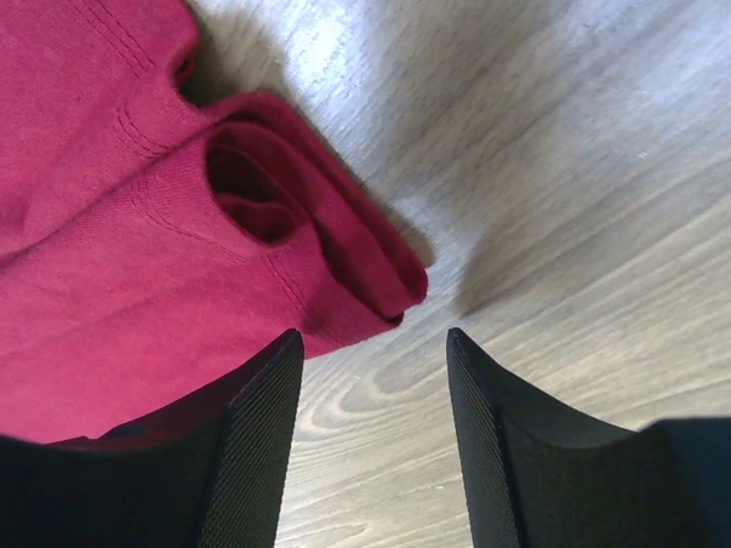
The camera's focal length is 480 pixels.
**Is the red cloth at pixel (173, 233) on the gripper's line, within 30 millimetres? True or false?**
False.

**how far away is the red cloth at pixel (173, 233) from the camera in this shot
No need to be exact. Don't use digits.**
One hundred twenty-two millimetres.

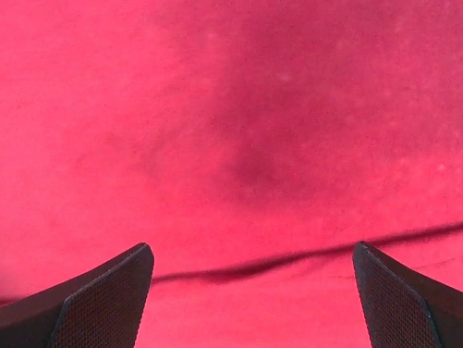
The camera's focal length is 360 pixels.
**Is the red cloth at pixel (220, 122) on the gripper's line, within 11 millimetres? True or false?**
False.

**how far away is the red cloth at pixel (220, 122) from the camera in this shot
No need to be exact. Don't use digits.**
One hundred seventy-three millimetres.

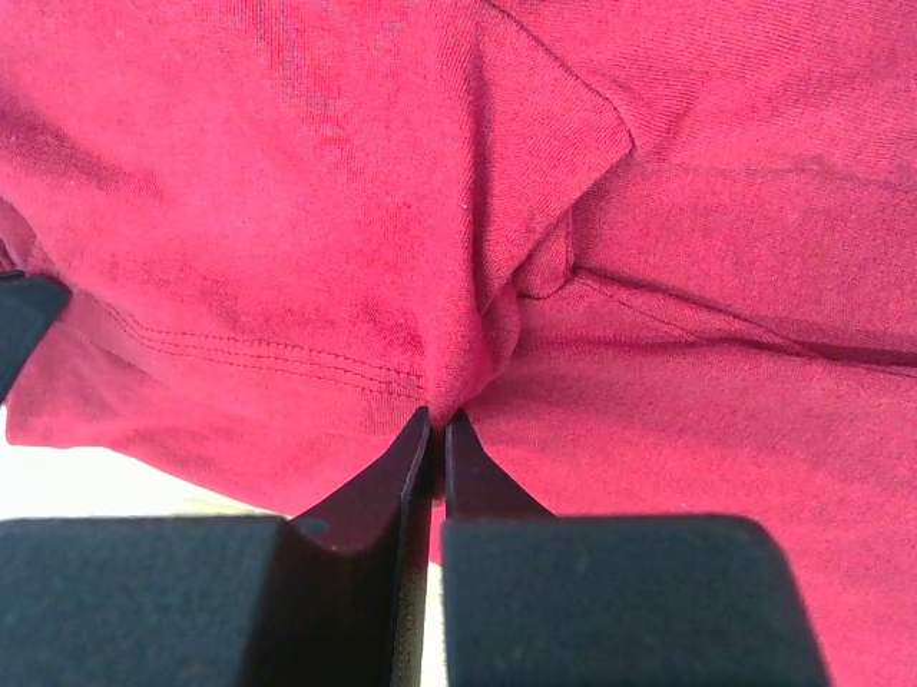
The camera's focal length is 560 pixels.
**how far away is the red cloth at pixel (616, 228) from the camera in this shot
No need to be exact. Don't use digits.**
One hundred thirty millimetres.

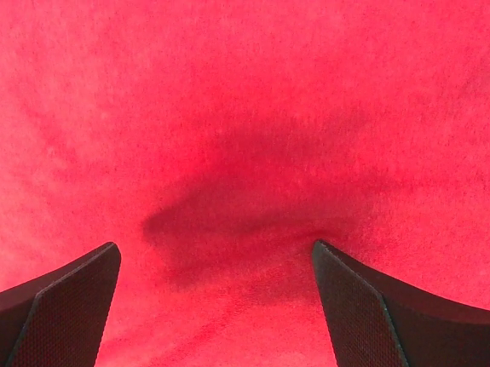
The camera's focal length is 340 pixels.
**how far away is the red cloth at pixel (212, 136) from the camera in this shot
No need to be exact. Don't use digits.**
One hundred forty millimetres.

